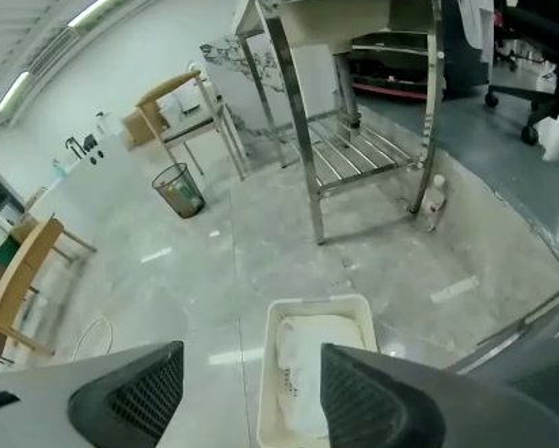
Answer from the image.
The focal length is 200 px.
| basket (x, y) | <263, 374> |
| Distance (pixel <205, 240>, pixel <297, 200>) | 20.1 inches. |
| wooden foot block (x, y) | Not found. |
